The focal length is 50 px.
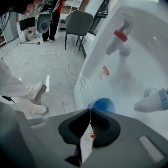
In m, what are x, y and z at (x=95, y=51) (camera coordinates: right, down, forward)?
(0.032, -0.102, 0.136)

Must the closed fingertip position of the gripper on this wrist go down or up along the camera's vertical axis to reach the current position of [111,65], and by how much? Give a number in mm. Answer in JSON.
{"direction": "up", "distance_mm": 103}

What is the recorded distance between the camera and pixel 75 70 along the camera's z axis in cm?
79.7

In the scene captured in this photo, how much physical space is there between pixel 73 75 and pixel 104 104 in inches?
27.13

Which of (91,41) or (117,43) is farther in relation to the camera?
(91,41)

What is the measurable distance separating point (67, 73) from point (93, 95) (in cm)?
63.1

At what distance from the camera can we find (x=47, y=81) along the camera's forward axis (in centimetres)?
60.0

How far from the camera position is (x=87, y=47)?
874 millimetres

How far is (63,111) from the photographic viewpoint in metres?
0.519

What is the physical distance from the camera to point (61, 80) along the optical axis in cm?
66.7

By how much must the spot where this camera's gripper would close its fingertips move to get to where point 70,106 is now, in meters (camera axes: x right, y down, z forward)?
(-0.174, 0.216, 0.453)

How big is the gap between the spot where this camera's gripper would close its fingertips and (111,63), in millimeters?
126

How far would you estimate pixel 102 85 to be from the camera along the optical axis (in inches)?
6.09

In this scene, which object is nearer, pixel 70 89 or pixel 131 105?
pixel 131 105

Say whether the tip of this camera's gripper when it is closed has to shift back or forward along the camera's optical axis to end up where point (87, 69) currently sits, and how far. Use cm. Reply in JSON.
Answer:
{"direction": "forward", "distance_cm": 10.6}

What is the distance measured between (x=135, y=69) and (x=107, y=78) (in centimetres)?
7.7

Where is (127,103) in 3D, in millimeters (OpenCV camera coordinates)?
(93, 43, 79)

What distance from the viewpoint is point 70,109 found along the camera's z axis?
0.547 m

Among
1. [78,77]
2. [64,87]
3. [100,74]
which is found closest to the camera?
[100,74]

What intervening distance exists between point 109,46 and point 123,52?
4.8 centimetres

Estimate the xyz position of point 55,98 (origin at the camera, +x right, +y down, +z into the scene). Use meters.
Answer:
(-0.348, 0.165, 0.554)

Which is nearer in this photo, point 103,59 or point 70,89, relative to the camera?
point 103,59

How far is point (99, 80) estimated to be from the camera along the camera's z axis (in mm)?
169

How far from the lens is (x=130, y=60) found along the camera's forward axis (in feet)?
0.219

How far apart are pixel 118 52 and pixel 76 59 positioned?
0.934 metres

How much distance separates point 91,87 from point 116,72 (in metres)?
0.135

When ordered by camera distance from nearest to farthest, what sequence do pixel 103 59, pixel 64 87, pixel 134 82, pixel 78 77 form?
pixel 134 82, pixel 103 59, pixel 78 77, pixel 64 87
